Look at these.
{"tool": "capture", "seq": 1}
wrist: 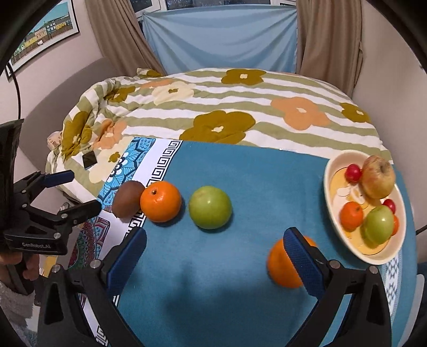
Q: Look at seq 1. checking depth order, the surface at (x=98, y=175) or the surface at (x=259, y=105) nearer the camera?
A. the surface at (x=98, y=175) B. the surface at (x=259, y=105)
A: A
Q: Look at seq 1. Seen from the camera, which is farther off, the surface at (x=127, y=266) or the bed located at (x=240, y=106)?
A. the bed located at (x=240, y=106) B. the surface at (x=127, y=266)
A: A
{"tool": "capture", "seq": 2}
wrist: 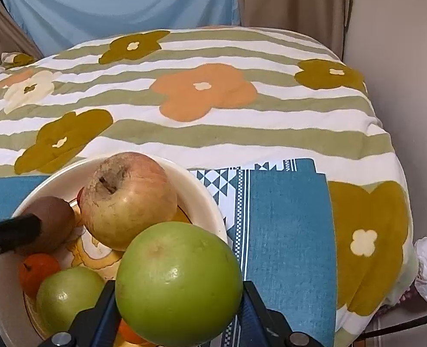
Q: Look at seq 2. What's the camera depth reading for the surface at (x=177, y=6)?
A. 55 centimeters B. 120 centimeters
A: B
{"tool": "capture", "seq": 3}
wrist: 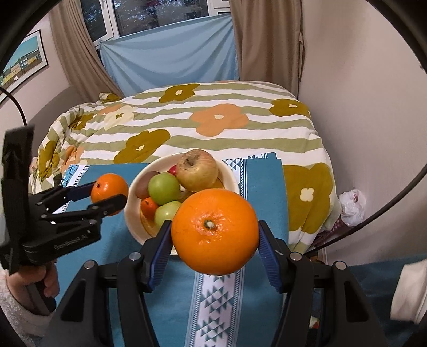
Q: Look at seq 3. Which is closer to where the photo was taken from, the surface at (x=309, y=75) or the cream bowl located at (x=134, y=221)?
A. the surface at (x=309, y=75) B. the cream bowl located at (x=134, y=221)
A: B
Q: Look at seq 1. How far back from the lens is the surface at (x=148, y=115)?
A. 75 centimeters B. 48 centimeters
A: A
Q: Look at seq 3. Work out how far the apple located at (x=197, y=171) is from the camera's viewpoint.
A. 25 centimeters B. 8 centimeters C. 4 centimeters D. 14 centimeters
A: A
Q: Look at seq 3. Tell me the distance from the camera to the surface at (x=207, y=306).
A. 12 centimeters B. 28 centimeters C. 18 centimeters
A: C
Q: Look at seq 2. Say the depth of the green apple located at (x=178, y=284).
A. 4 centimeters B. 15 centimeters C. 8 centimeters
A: C
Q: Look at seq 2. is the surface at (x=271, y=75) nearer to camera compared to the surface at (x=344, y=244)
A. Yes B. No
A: B
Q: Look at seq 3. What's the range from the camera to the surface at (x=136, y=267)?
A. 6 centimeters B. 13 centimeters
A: A
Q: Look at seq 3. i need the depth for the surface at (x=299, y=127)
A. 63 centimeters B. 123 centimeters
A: A
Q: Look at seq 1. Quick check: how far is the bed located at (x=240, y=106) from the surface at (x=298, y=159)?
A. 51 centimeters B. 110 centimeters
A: A
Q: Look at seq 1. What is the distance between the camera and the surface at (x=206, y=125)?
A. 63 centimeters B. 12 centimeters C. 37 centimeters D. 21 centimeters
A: A
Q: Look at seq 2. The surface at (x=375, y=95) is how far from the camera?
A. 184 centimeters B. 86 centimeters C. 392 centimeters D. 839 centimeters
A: B
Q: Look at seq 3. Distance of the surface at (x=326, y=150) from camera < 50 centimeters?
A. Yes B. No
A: B
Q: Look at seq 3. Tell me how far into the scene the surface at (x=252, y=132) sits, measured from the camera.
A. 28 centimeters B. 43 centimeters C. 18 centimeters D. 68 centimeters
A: D
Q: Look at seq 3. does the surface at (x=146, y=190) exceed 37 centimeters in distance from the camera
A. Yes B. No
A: B
